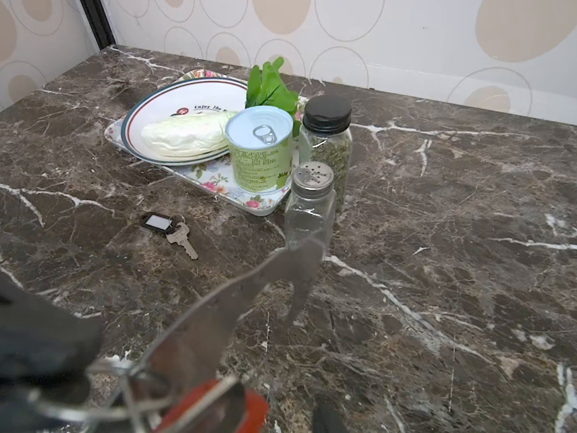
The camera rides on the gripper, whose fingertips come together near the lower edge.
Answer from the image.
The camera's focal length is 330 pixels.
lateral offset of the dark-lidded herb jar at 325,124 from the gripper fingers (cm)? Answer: right 6.8 cm
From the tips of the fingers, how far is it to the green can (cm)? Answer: roughly 30.9 cm
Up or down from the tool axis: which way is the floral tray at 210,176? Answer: down
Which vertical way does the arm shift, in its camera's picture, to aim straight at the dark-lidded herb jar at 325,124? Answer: up
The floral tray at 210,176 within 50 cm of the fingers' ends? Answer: yep
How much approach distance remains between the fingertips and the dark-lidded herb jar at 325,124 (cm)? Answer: roughly 23.7 cm
